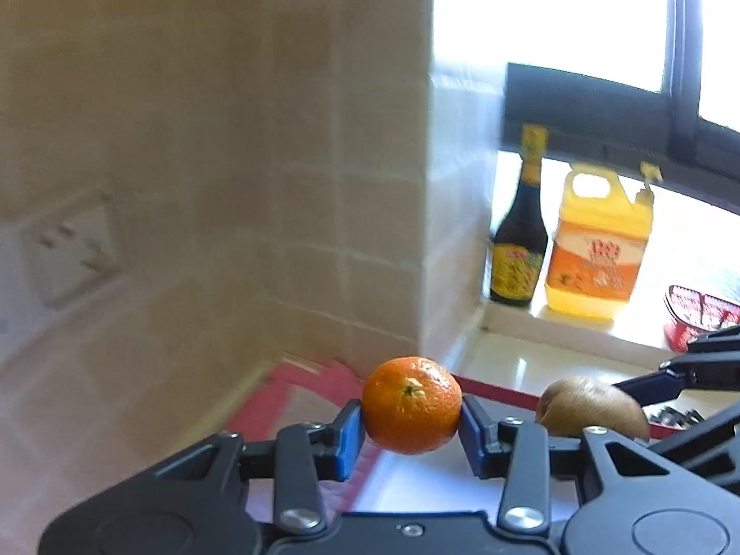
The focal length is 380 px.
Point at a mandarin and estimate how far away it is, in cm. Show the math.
Position in the image: (412, 405)
Opposite edges: (361, 405), (461, 405)
Span in pixels = 461 - 361 = 100 px
Real span ≈ 3.6 cm
Depth = focal length × real span / span in pixels = 380 × 3.6 / 100 = 13.7 cm
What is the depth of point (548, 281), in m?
0.53
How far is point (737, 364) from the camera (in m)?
0.13
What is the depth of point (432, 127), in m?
0.26
